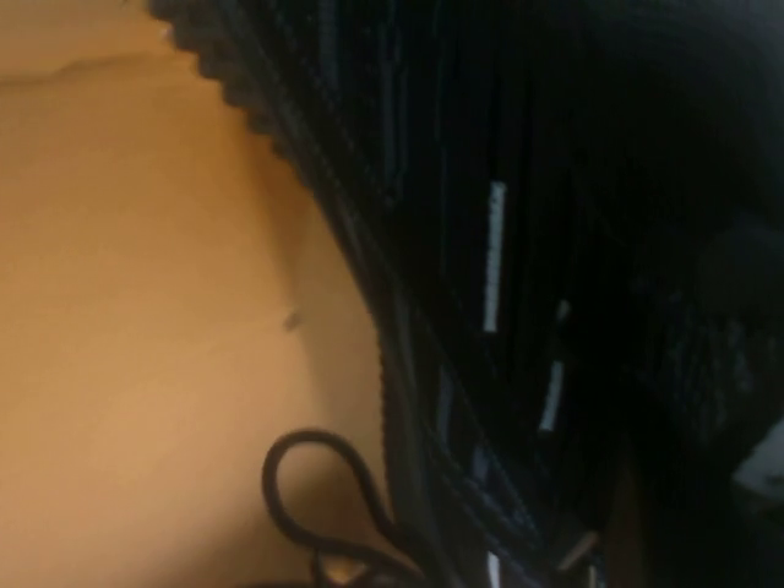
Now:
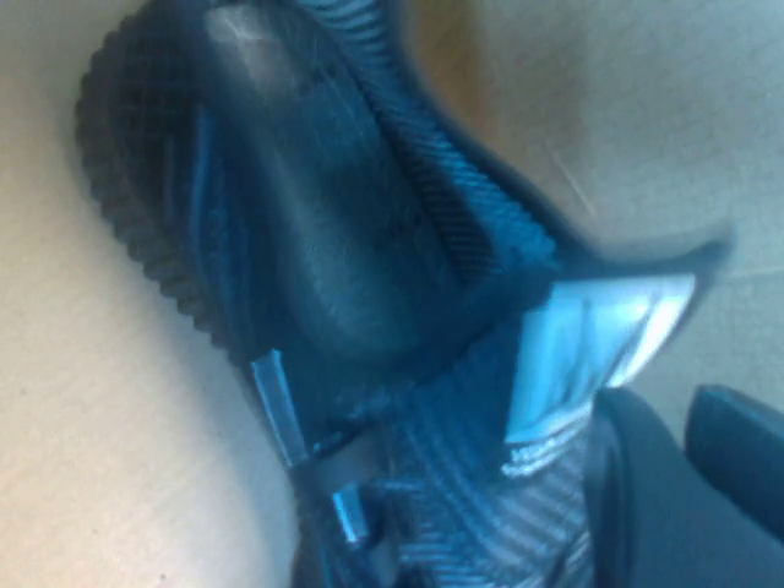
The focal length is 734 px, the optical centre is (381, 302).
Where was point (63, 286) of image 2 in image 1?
[57, 278]
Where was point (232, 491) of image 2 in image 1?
[125, 423]
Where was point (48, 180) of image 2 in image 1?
[63, 216]
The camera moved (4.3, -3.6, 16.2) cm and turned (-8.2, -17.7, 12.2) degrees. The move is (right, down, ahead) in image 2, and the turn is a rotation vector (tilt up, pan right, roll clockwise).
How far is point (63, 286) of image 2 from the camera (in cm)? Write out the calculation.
Match in image 1: (57, 278)
Lens distortion: small
Corrected for the turn = (57, 278) rotated by (8.2, 17.7, -12.2) degrees = (291, 219)
Shift in x = 291 − 63 = 228 px
Pixels from centre = 291 − 381 = -90 px
Depth = (focal length × move right − pixels from centre × move ahead) ÷ shift = (734 × 4.3 − (-90) × 16.2) ÷ 228 = (3156.2 − (-1458)) ÷ 228 = 4614.2 ÷ 228 = 20.2 cm
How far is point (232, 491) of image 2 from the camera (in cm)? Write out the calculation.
Match in image 1: (125, 423)
Lens distortion: small
Corrected for the turn = (125, 423) rotated by (8.2, 17.7, -12.2) degrees = (380, 338)
Shift in y = 338 − 491 = -153 px
Pixels from centre = 338 − 302 = 36 px
Depth = (focal length × move down − pixels from centre × move ahead) ÷ shift = (734 × (-3.6) − 36 × 16.2) ÷ (-153) = (-2642.4 − 583.2) ÷ (-153) = -3225.6 ÷ (-153) = 21.1 cm
